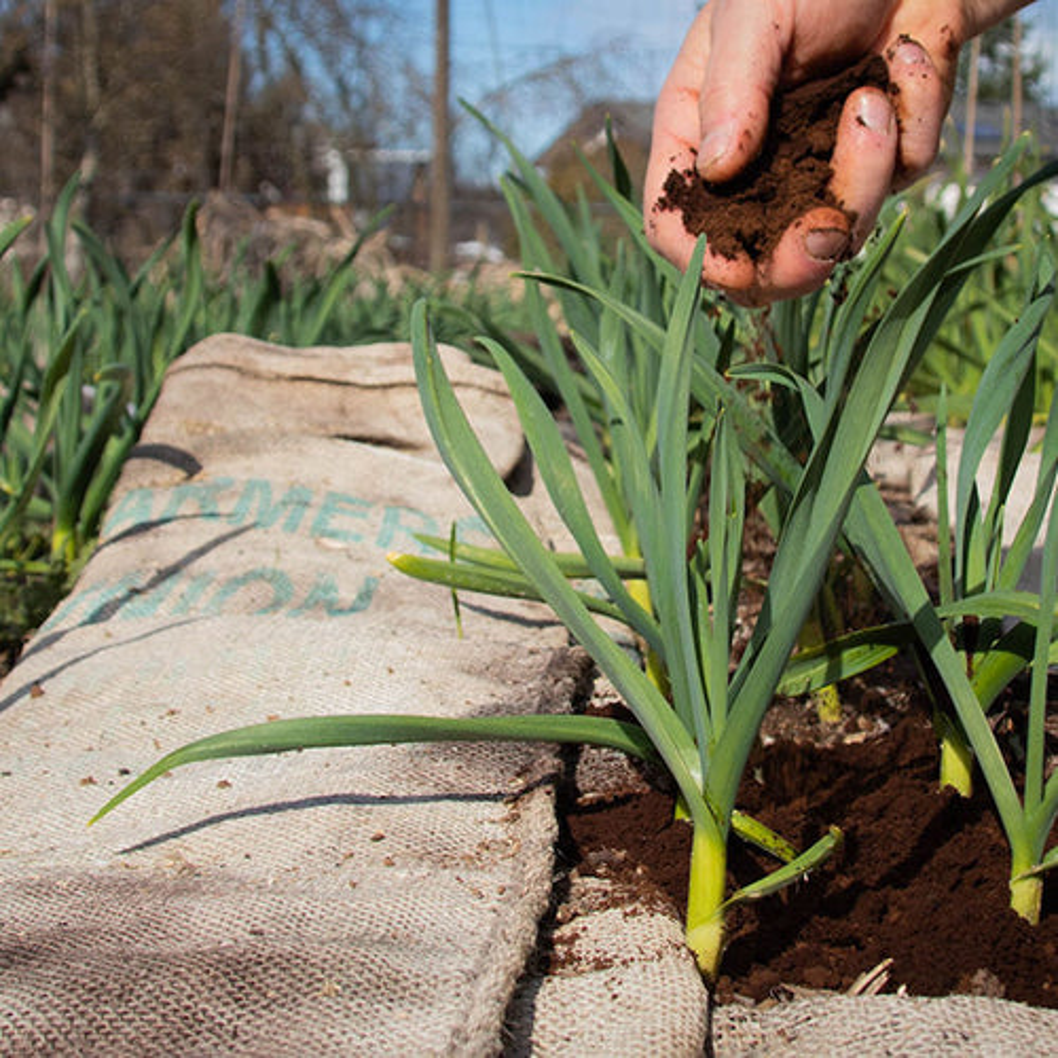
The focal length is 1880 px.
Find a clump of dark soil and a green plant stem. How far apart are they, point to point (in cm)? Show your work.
Clump of dark soil: at (775, 170), depth ≈ 64.5 cm
Green plant stem: at (707, 898), depth ≈ 61.3 cm
Gap in the image plane ≈ 24.4 cm
Depth gap = 64.5 − 61.3 = 3.2 cm
Straight-line distance = √(gap in the image plane² + depth gap²) = √(24.4² + 3.2²) = 24.6 cm
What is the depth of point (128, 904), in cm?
63.5
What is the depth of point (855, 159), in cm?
63.3
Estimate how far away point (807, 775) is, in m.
0.72
